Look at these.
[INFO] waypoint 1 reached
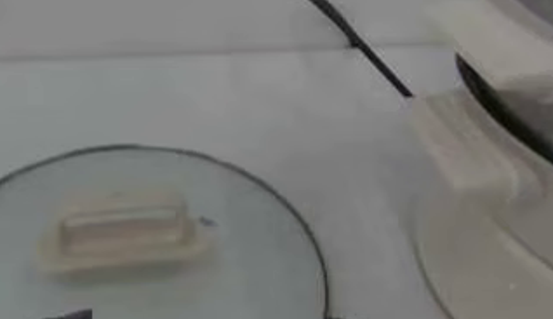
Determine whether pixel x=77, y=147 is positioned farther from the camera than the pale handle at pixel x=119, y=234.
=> yes
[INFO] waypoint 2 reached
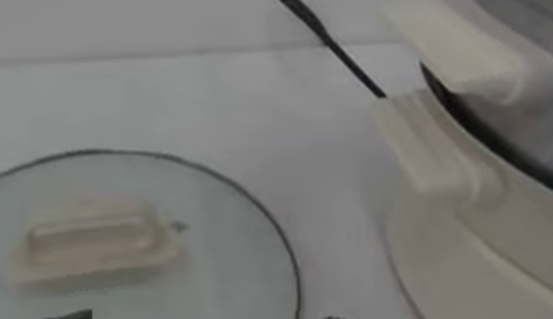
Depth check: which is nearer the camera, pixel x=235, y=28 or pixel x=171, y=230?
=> pixel x=171, y=230
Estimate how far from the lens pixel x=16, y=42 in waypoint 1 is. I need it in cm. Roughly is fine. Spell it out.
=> fifty-eight centimetres
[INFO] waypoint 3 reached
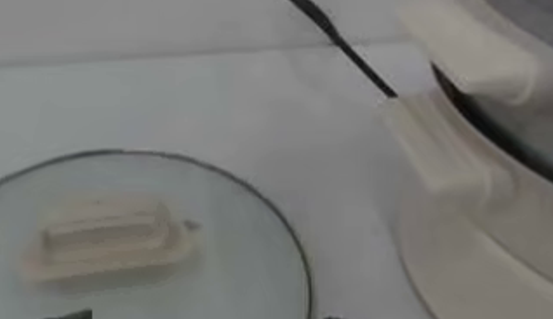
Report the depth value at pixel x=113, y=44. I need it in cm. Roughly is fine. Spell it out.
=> sixty-one centimetres
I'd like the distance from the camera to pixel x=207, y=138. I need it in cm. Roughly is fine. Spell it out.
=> fifty-two centimetres
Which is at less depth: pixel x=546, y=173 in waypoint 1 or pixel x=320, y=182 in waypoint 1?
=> pixel x=546, y=173 in waypoint 1
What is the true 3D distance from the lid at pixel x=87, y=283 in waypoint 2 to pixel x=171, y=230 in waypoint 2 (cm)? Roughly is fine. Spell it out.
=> seven centimetres
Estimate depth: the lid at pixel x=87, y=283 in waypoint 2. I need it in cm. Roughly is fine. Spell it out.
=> thirty-six centimetres
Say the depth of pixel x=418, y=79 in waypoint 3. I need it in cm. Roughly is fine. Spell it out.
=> sixty-six centimetres
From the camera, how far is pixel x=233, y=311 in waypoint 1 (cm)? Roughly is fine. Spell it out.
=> thirty-six centimetres
